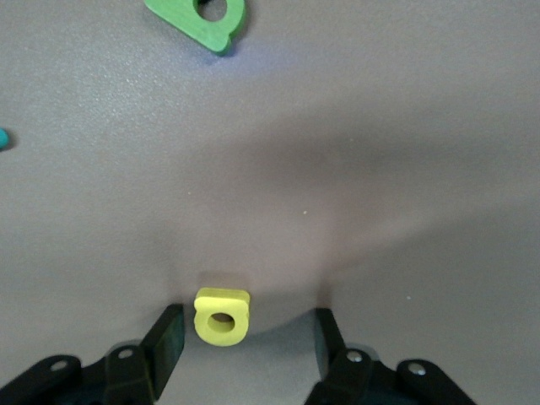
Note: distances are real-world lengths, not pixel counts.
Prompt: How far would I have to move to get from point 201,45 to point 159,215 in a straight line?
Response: around 3 in

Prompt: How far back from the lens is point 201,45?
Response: around 5 in

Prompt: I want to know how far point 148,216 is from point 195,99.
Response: around 2 in

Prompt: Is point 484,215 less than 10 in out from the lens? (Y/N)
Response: Y

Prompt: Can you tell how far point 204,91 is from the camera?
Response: around 5 in

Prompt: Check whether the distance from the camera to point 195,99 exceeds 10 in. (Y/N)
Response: N

